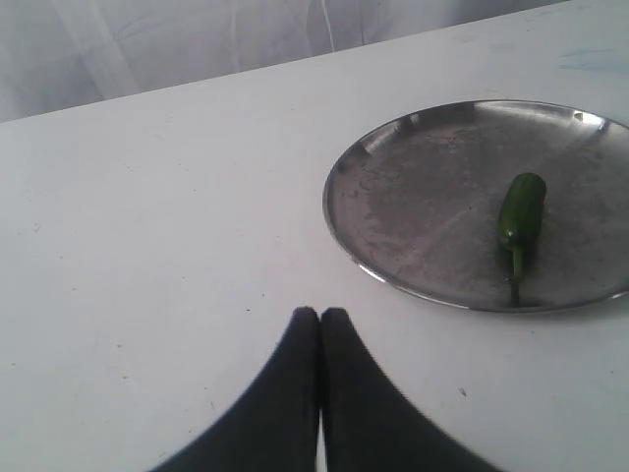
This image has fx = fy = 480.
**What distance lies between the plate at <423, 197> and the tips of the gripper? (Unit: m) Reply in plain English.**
Straight-line range from the fingertips to the plate at <423, 197>: 0.286 m.

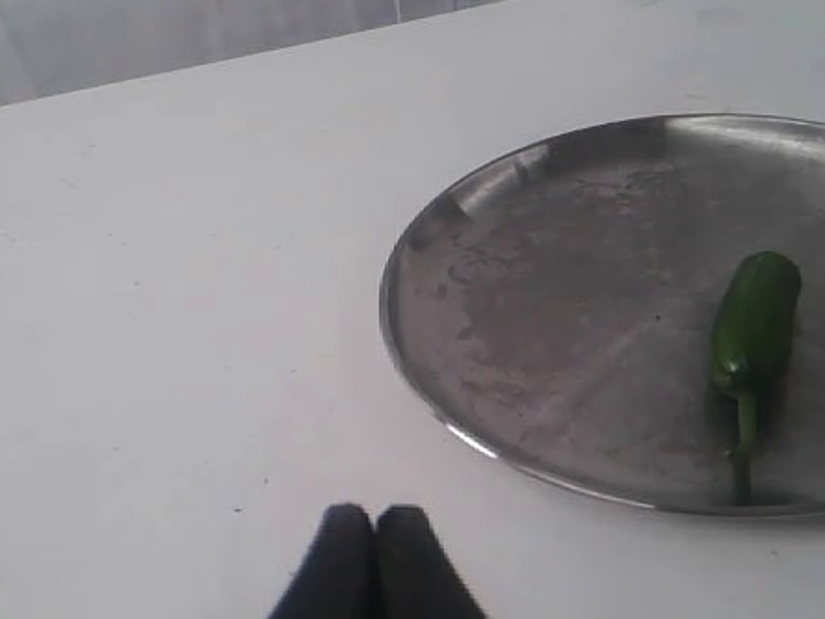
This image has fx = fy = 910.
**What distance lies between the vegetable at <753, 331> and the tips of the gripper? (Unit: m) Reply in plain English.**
Straight-line range from the fingertips to the vegetable at <753, 331>: 0.240 m.

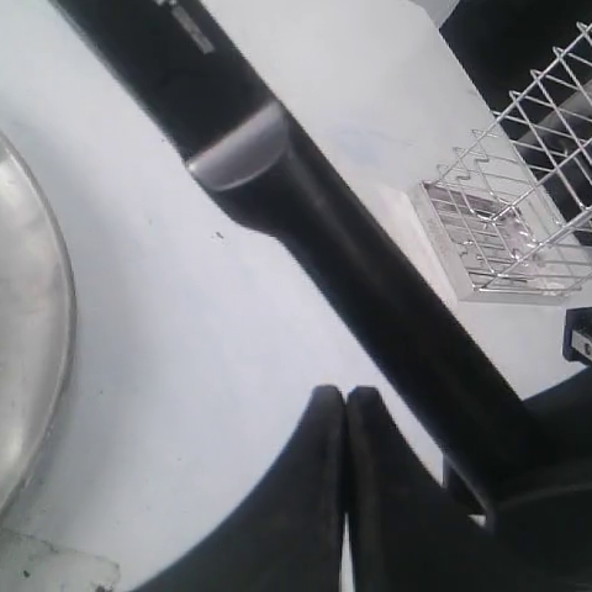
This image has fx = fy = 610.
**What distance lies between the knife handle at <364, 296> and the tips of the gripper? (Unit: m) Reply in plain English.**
Straight-line range from the fingertips to the knife handle at <364, 296>: 0.031 m.

